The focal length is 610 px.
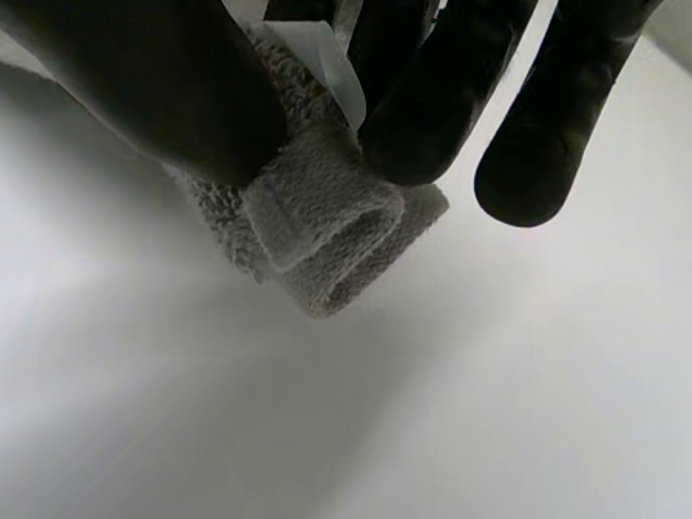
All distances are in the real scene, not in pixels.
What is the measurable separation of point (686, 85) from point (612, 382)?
414 mm

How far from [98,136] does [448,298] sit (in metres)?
0.140

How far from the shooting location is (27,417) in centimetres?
14.8

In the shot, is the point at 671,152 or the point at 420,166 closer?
the point at 420,166

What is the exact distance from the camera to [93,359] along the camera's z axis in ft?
0.532

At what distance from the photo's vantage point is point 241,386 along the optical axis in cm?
17.5

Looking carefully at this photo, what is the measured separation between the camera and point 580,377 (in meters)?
0.243

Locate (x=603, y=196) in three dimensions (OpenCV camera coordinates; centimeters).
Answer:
(14.3, -3.5, 34.0)

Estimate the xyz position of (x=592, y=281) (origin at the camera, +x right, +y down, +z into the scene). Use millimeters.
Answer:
(114, 10, 285)

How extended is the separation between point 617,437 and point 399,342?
9.4cm

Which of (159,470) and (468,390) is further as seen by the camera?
(468,390)

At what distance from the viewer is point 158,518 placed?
14.8 cm

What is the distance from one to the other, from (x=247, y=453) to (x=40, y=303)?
0.069 m

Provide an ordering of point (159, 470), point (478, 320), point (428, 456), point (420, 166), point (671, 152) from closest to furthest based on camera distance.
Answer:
point (420, 166), point (159, 470), point (428, 456), point (478, 320), point (671, 152)

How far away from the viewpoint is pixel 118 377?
16.2 centimetres

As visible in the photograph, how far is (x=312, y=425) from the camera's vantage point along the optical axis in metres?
0.179

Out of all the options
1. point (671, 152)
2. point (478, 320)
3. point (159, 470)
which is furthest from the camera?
point (671, 152)

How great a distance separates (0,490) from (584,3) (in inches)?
6.29

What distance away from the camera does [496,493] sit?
0.195 metres

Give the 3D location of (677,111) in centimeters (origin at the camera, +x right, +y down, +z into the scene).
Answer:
(26.9, -12.0, 49.3)

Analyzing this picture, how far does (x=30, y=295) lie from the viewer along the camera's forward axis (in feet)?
0.538

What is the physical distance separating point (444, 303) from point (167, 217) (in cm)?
10.7

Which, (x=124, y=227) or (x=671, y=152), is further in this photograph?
(x=671, y=152)
